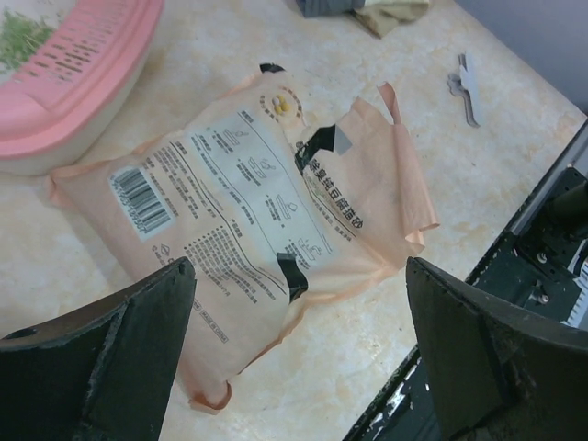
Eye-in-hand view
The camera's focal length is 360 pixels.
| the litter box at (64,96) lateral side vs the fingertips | left |
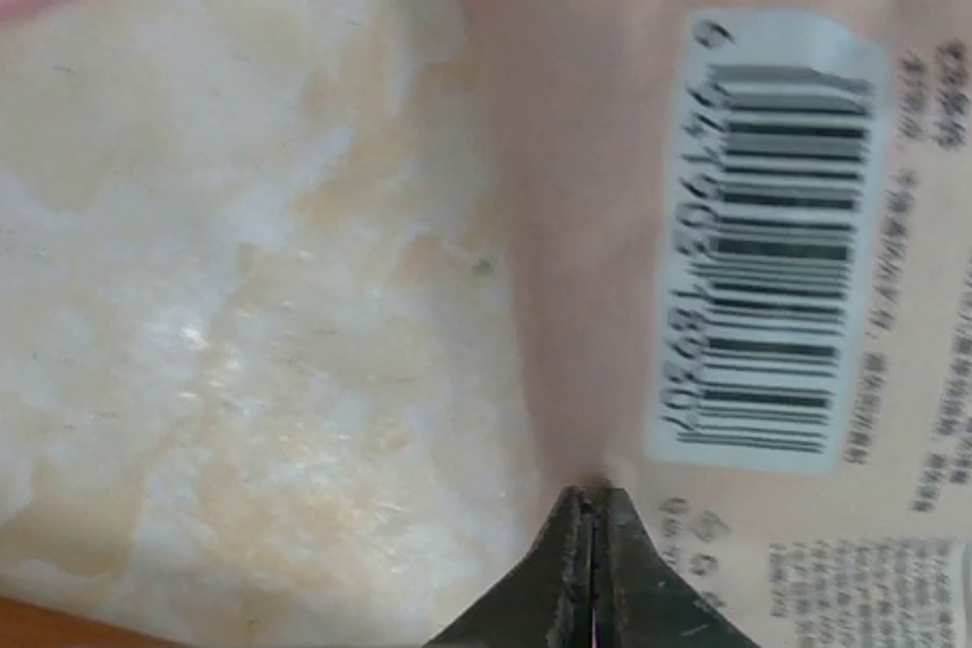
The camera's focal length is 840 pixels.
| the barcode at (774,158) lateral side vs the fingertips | right |
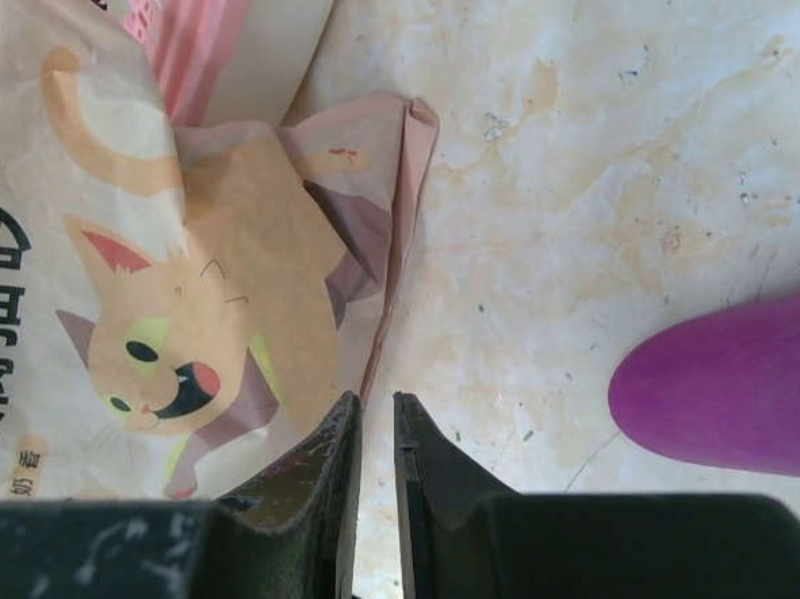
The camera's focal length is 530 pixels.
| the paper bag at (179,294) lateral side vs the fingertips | left |
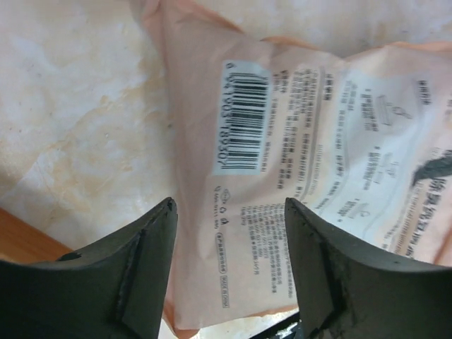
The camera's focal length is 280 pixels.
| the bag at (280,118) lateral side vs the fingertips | right |
